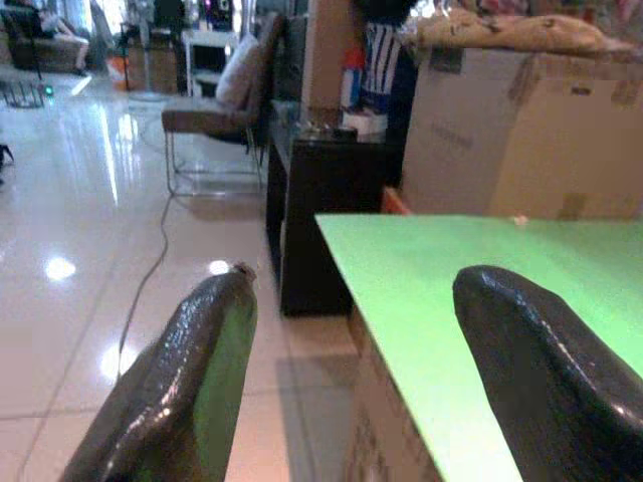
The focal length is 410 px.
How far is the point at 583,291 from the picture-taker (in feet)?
1.63

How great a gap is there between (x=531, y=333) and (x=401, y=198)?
0.92 m

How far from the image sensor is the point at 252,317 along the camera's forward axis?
0.10 meters

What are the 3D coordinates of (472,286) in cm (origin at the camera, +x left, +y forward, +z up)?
(-3.5, 9.5, -1.1)

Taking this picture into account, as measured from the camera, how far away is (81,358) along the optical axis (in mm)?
966

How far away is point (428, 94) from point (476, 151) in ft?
0.70

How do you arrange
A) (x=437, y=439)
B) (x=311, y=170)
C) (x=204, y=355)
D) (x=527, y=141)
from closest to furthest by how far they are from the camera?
(x=204, y=355) → (x=437, y=439) → (x=527, y=141) → (x=311, y=170)

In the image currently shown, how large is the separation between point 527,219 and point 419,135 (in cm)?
30.1

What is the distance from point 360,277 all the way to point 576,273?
0.31m

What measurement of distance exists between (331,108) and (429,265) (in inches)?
35.53

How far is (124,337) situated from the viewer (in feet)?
3.42

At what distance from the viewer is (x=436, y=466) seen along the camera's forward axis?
0.26m

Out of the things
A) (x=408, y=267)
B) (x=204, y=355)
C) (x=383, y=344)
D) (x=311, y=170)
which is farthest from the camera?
(x=311, y=170)

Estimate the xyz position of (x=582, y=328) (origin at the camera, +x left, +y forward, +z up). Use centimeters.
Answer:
(-4.4, 6.9, -1.5)

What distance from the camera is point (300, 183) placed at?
3.221ft

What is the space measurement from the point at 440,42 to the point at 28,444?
110.0 cm

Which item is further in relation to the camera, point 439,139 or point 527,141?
point 439,139

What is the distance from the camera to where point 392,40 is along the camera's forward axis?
1.12m

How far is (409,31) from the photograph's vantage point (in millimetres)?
834

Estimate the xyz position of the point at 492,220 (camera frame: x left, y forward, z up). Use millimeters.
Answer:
(-278, 676, 35)

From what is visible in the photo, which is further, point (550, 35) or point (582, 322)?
point (550, 35)

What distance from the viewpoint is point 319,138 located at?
97.2cm

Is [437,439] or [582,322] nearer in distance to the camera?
[582,322]
